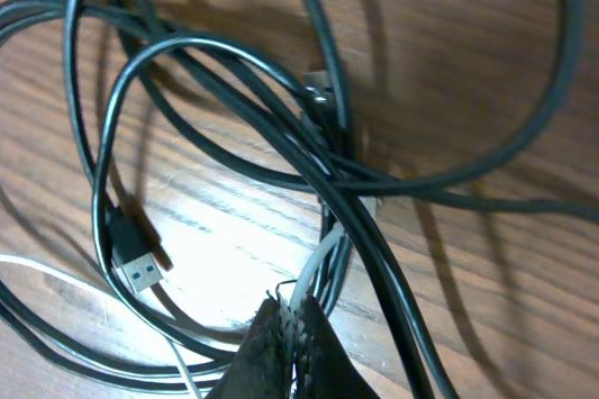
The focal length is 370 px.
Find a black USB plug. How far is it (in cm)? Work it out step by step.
Location: (134, 260)
Edge pixels: (110, 211), (151, 285)
Apparent size = √((151 - 110)² + (285 - 211)²) = 85 px
True size ≈ 3.4 cm
Distance = focal length × true size / apparent size = 370 × 3.4 / 85 = 14.8 cm
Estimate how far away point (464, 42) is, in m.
0.12
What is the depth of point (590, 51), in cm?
11.0
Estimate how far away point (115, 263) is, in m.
0.15
